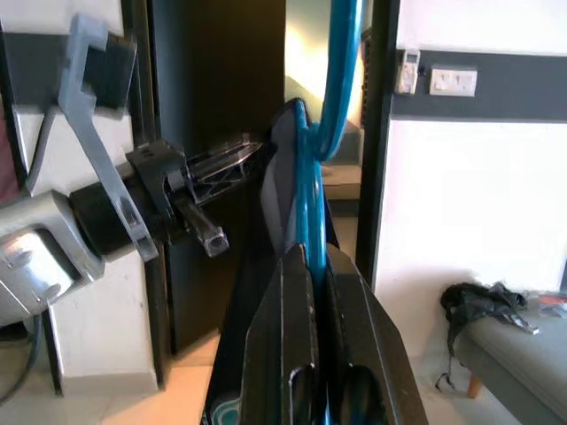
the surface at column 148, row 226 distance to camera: 8.4 inches
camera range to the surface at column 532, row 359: 36.8 inches
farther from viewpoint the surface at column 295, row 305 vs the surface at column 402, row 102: The surface at column 402, row 102
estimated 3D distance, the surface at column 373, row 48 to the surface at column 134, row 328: 44.9 inches
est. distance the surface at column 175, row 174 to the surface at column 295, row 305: 6.6 inches
